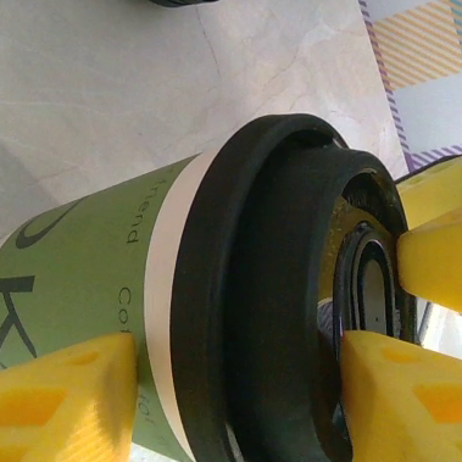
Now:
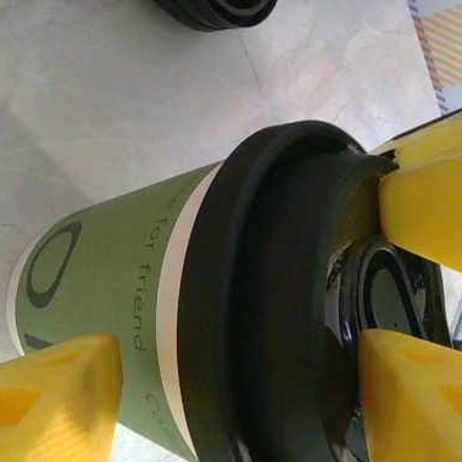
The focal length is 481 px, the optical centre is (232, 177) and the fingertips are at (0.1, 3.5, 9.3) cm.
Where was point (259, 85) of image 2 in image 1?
[217, 67]
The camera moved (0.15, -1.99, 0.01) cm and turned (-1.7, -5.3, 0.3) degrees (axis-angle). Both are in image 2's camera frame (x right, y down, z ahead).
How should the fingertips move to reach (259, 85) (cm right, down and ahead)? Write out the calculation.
Match in image 1: (217, 67)
Lens distortion: small
With the camera's turn undone = (217, 67) rotated by (1.7, 5.3, -0.3) degrees = (261, 52)
Parallax in y = 52 - 85 = -33 px
Pixels from centre = 52 - 177 = -125 px
Depth = (focal length * move down - pixels from centre * move ahead) / parallax = (481 * (-1.99) - (-125) * 0.01) / (-33) = (-957.19 - (-1.25)) / (-33) = -955.94 / (-33) = 29.0 cm
Right of the camera = (x - centre x) * depth / focal length = (259 - 232) * 29.0 / 481 = 1.6 cm
Down from the camera = (y - centre y) * depth / focal length = (85 - 177) * 29.0 / 481 = -5.5 cm
From the fingertips = (right, down, depth) - fingertips = (1.6, -5.5, 29.0) - (0.1, 3.5, 9.3) = (1.5, -9.0, 19.7) cm
Is that point where the fingertips would close? no
